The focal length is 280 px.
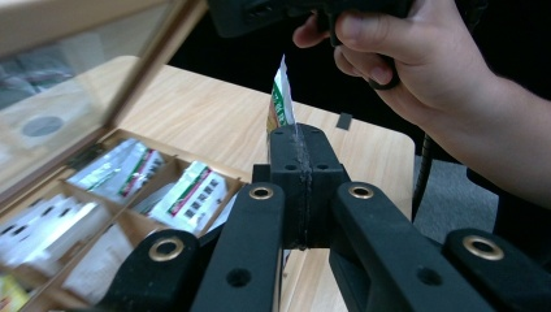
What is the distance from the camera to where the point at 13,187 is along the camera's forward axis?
221 millimetres

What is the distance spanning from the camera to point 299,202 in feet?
0.28

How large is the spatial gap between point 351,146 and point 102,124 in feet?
1.06

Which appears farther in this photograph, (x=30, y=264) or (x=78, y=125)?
(x=78, y=125)

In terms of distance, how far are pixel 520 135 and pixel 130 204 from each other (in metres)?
0.31

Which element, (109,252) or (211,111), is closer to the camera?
(109,252)

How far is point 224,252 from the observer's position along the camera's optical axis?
0.185 feet

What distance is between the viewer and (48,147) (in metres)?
0.23

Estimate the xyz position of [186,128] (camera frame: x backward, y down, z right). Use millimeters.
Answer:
(-429, -43, -136)

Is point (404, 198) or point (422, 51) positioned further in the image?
point (404, 198)

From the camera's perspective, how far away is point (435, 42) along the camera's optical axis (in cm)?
16.1

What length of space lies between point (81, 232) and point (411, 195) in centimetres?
35.7

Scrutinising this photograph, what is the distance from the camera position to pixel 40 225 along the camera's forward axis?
0.23 metres

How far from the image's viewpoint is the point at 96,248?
7.99 inches

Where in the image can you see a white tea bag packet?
(280, 103)

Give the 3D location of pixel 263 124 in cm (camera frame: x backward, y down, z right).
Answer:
(-45.2, -5.1, -2.0)

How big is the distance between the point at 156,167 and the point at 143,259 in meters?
0.23

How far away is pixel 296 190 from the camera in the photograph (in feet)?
0.28
